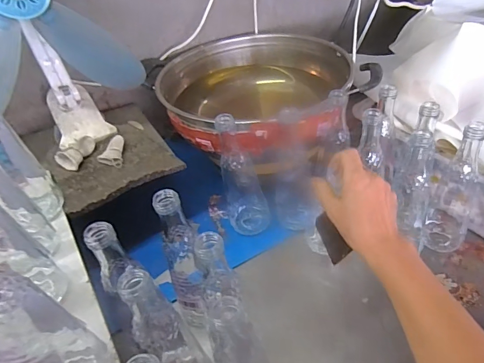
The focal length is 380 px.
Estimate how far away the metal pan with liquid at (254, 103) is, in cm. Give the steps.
Endpoints: (153, 84), (353, 84)
Real size ≈ 36.0 cm
Apparent size = 353 − 153 = 200 px
Distance from the camera = focal length × real size / apparent size = 380 × 36.0 / 200 = 68.4 cm
